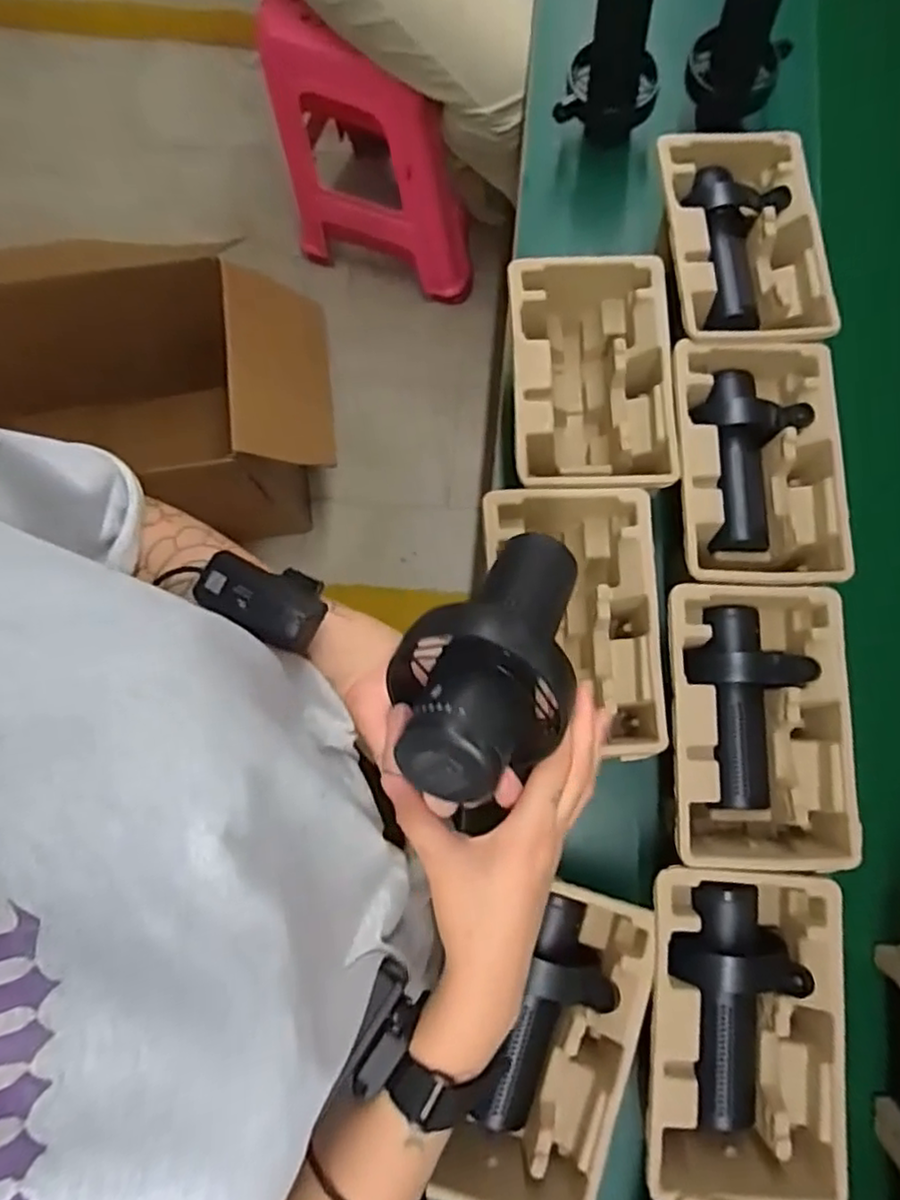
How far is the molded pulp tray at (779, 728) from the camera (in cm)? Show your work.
Edge pixels: (760, 586), (770, 872)
Real size ~ 25.4 cm
Apparent size = sqrt((770 - 760)**2 + (872 - 586)**2) = 286 px
Focal length ~ 670 px
Depth = focal length * real size / apparent size = 670 * 25.4 / 286 = 59.5 cm
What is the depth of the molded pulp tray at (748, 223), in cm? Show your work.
Edge pixels: (748, 133), (748, 339)
Real size ~ 20.4 cm
Apparent size = 339 - 133 = 206 px
Depth = focal length * real size / apparent size = 670 * 20.4 / 206 = 66.3 cm
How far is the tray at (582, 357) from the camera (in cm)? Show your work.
Edge pixels: (593, 256), (593, 486)
Real size ~ 23.0 cm
Apparent size = 486 - 256 = 230 px
Depth = focal length * real size / apparent size = 670 * 23.0 / 230 = 67.0 cm
